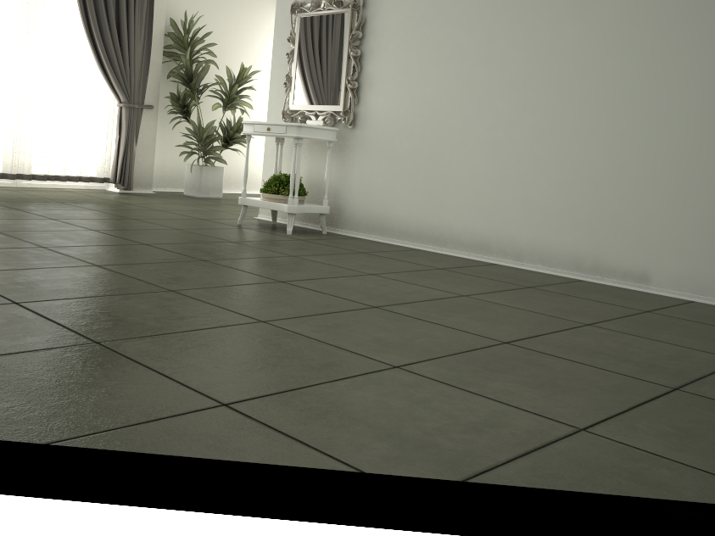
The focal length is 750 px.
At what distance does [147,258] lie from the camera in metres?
3.80

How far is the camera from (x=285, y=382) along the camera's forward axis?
1.99 meters

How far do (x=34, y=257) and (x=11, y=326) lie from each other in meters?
1.34

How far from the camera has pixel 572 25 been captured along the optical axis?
4.34 metres

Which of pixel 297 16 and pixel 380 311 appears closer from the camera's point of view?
pixel 380 311

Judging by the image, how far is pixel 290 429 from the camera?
167cm

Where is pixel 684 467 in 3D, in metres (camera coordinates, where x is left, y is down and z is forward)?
(-0.70, 0.42, 1.66)

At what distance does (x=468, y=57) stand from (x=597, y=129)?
1.06 metres

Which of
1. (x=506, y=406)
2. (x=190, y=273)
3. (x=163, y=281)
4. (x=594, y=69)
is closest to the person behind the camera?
(x=506, y=406)

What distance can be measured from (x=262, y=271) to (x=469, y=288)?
102 centimetres

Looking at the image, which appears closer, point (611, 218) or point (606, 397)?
point (606, 397)

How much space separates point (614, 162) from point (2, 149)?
5661 mm

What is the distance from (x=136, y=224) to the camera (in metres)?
5.22

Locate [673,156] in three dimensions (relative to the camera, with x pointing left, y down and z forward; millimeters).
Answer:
(-1705, -599, 4002)

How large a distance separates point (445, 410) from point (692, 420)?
0.65m

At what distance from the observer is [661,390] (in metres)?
2.24

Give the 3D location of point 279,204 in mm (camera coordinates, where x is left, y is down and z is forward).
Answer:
(573, -463, 5478)

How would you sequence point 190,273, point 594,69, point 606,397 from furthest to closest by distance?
1. point 594,69
2. point 190,273
3. point 606,397

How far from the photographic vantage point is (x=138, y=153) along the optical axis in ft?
26.7

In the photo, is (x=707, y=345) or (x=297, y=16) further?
(x=297, y=16)

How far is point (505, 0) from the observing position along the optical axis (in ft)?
15.2

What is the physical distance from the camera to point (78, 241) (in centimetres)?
417

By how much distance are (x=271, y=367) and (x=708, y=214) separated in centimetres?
279
